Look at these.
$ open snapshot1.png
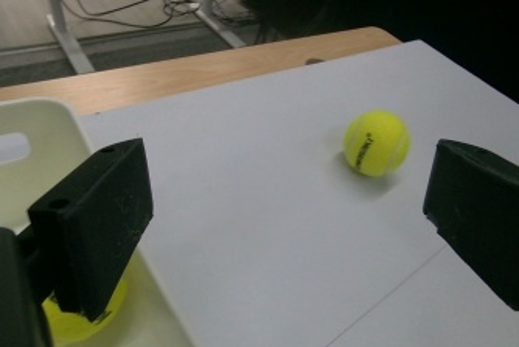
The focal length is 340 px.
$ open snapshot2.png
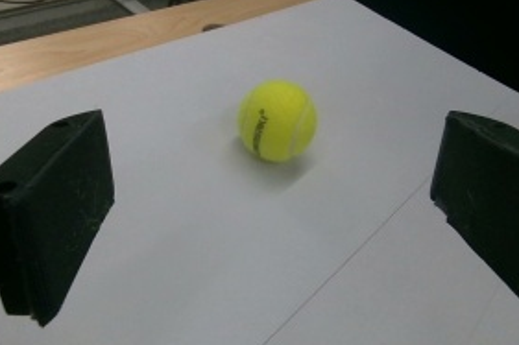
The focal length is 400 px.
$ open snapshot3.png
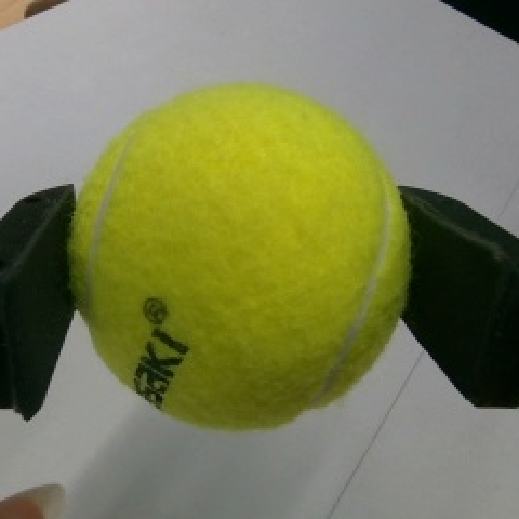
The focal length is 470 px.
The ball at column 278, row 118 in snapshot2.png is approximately 64 millimeters in width.
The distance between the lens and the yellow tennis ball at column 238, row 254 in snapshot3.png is 60 millimeters.
